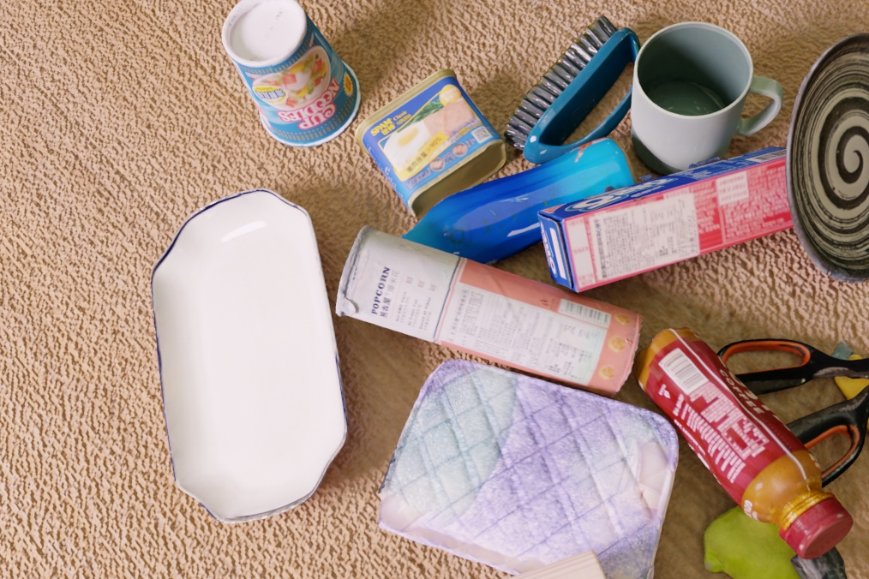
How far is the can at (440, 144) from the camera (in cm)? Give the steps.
Edge pixels: (397, 97), (465, 189)
Actual size parallel to the image plane ~ 9.7 cm
Size in pixels = sqrt((465 - 397)**2 + (189 - 97)**2) = 114 px
Focal length ~ 790 px
Distance from the camera = focal length * actual size / size in pixels = 790 * 9.7 / 114 = 67.2 cm
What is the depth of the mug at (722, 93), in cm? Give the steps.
Edge pixels: (631, 98), (782, 98)
Actual size parallel to the image plane ~ 11.8 cm
Size in pixels = 782 - 631 = 151 px
Distance from the camera = focal length * actual size / size in pixels = 790 * 11.8 / 151 = 61.7 cm
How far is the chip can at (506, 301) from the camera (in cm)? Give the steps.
Edge pixels: (344, 268), (634, 357)
Actual size parallel to the image plane ~ 22.5 cm
Size in pixels = sqrt((634 - 344)**2 + (357 - 268)**2) = 303 px
Distance from the camera = focal length * actual size / size in pixels = 790 * 22.5 / 303 = 58.7 cm
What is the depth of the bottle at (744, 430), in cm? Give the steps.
Edge pixels: (649, 343), (838, 544)
Actual size parallel to the image plane ~ 18.5 cm
Size in pixels = sqrt((838 - 649)**2 + (544 - 343)**2) = 276 px
Distance from the camera = focal length * actual size / size in pixels = 790 * 18.5 / 276 = 53.0 cm
